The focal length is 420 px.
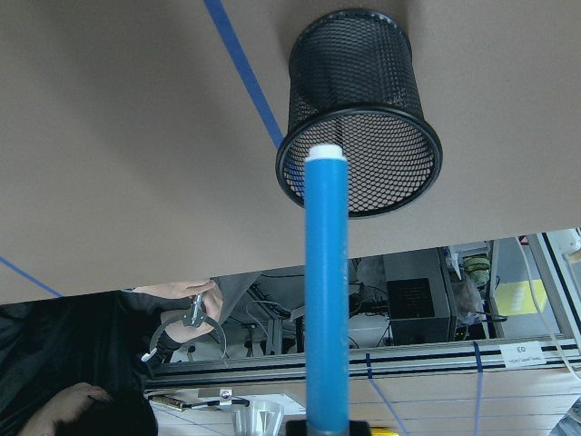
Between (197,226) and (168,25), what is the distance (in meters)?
0.232

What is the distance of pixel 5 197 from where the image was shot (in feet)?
1.417

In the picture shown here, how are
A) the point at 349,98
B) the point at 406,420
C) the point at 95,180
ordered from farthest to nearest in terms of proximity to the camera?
the point at 406,420 > the point at 95,180 > the point at 349,98

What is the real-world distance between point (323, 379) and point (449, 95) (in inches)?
9.65

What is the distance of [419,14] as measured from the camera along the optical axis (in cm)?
25.9

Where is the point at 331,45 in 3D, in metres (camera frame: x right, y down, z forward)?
(0.024, -0.100, 0.246)

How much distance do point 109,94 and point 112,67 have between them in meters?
0.026

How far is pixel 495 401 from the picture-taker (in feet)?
3.721

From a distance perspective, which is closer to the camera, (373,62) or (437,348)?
(373,62)

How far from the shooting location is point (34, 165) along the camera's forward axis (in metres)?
0.390

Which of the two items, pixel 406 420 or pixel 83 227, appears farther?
pixel 406 420

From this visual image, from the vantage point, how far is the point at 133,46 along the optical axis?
0.285 metres

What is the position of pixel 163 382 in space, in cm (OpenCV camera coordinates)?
(-35.9, 47.1, 118.5)

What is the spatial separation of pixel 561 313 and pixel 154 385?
108.8 cm

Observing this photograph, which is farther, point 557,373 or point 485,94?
point 557,373

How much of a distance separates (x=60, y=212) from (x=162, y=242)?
0.111 meters

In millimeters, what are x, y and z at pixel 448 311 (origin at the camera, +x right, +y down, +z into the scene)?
(560, 335, 1482)

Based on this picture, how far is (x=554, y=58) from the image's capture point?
279mm

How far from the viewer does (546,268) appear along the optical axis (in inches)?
43.37

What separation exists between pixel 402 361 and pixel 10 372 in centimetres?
84.3

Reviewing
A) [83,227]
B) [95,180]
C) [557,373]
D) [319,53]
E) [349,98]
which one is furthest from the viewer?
[557,373]

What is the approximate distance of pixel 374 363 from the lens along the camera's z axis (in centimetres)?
102.9

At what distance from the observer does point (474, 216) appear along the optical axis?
425 millimetres
